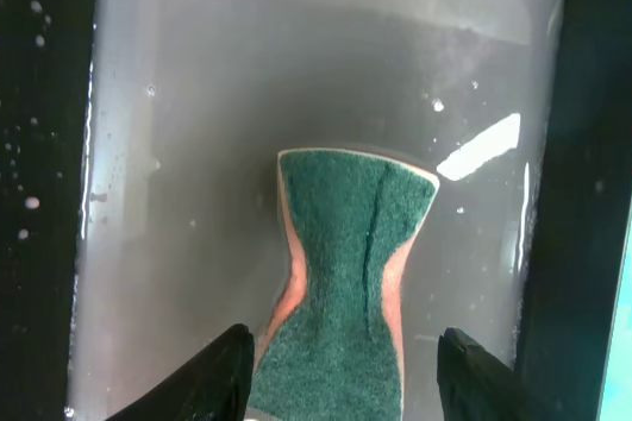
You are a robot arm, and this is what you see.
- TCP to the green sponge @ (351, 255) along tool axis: 17 millimetres
